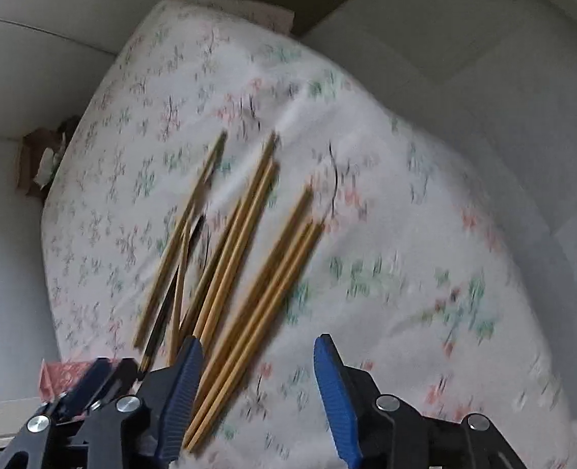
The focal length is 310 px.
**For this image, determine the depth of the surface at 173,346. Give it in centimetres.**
The camera is 24.1 cm from the surface at 173,346.

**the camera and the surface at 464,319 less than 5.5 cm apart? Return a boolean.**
false

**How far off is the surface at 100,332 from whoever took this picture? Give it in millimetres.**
Approximately 350 mm.

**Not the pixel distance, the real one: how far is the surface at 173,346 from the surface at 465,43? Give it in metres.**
Best guess: 0.635 m.

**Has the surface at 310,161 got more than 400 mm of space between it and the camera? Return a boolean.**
false

